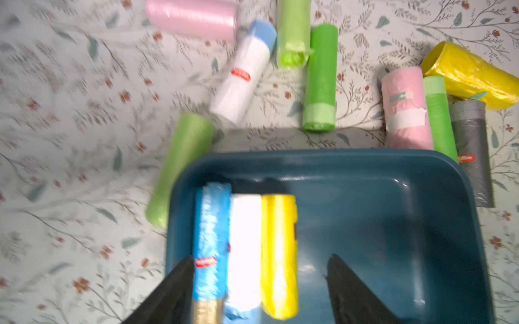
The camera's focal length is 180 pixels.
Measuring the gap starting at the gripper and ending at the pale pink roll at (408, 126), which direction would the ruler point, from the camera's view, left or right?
right
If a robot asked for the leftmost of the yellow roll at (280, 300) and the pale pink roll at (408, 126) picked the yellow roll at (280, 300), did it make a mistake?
no
